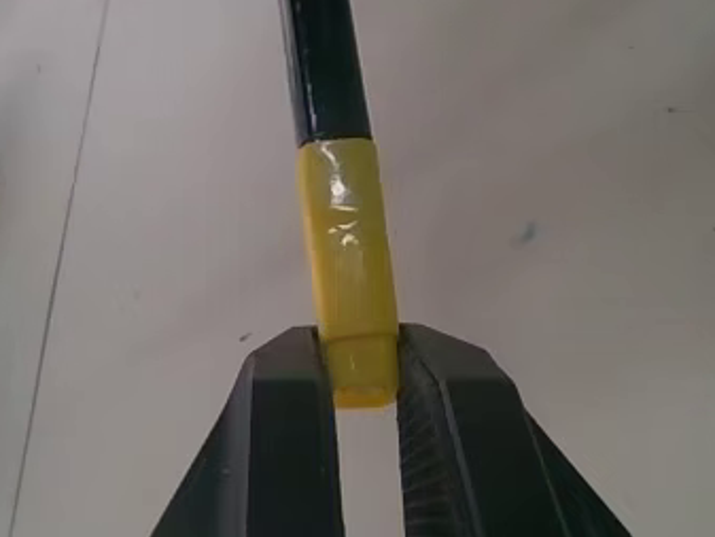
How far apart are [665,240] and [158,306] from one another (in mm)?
168

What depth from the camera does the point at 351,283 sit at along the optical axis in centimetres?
9.9

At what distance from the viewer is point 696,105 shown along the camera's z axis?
0.504 feet

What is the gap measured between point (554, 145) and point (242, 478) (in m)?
0.123

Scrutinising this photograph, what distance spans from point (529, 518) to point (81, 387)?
0.243 metres

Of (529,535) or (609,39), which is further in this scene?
(609,39)

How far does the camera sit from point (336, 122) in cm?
11.0

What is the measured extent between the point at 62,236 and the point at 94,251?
4.2cm

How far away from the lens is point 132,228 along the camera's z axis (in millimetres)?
306

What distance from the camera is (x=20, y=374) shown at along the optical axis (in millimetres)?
325

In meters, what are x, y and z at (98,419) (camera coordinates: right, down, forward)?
(-0.084, 0.049, 0.264)

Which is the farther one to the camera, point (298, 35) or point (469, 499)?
point (298, 35)

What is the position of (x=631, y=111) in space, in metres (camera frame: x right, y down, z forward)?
(0.051, -0.030, 0.164)

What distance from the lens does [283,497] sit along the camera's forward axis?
0.066 meters

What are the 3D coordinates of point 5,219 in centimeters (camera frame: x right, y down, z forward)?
(-18.7, -2.6, 43.0)

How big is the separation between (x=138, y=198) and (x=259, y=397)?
25.1 centimetres

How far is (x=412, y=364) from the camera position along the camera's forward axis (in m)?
0.088

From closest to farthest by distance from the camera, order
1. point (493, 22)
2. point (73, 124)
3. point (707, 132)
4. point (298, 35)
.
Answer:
1. point (298, 35)
2. point (707, 132)
3. point (493, 22)
4. point (73, 124)

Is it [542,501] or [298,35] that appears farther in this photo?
[298,35]

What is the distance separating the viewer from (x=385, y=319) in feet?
0.320

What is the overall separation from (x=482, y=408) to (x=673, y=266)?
0.080 metres

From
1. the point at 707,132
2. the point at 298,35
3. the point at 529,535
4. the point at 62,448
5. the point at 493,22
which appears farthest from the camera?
the point at 62,448

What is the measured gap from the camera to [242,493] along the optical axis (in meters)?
0.067
